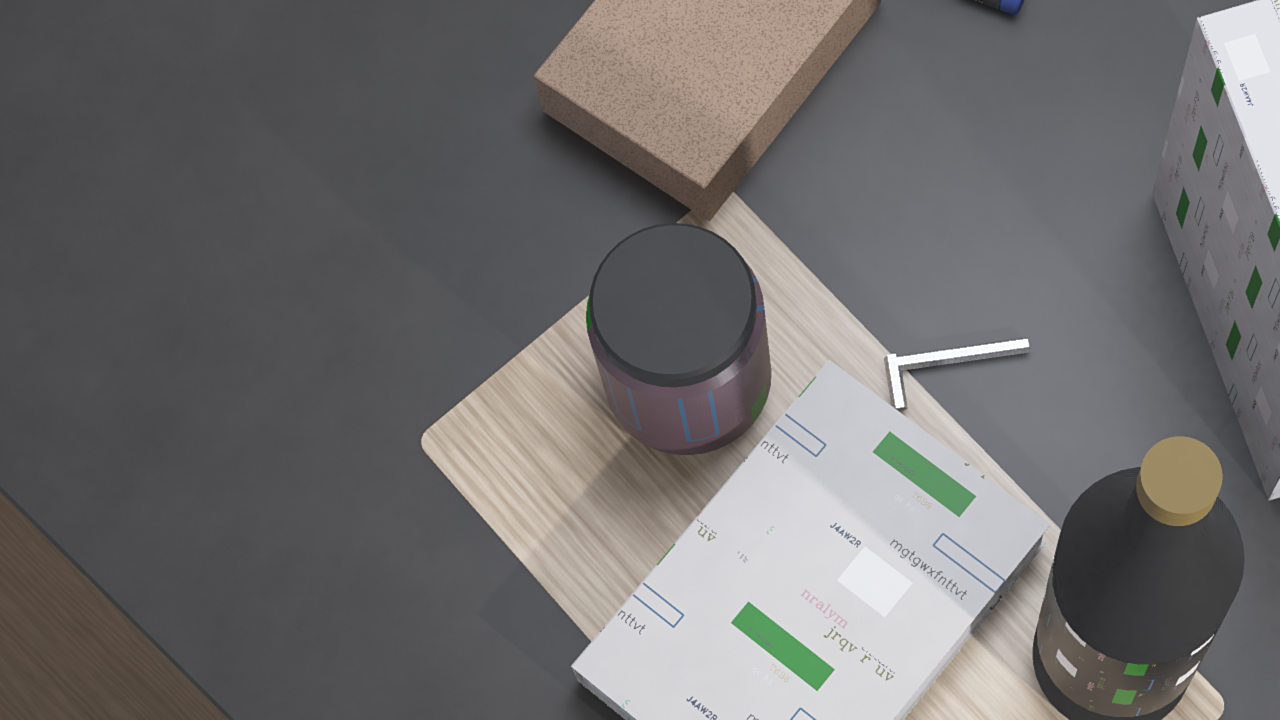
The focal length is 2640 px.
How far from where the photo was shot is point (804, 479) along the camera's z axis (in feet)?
4.16

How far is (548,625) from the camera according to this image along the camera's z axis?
4.236ft

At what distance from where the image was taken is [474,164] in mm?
1375

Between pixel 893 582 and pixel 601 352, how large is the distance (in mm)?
176

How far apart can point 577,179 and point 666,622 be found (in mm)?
251

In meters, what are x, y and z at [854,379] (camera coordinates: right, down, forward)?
(0.104, 0.009, 1.283)

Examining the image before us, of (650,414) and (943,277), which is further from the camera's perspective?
(943,277)

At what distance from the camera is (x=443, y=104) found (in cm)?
138.8

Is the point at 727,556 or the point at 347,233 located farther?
the point at 347,233

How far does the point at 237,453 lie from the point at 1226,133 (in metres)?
0.51

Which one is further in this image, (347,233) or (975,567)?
(347,233)

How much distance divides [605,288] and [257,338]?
0.734 feet

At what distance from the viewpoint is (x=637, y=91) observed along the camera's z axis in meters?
1.33

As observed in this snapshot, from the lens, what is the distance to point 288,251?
4.488 feet

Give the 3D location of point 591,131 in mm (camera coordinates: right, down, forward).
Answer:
(-25, -117, 1355)

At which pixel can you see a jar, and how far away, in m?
(680, 338), 1.212 m

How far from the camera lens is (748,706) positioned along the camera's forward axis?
1235 millimetres

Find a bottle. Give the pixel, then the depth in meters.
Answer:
(1138, 587), 1.050 meters

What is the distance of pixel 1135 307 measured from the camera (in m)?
1.32
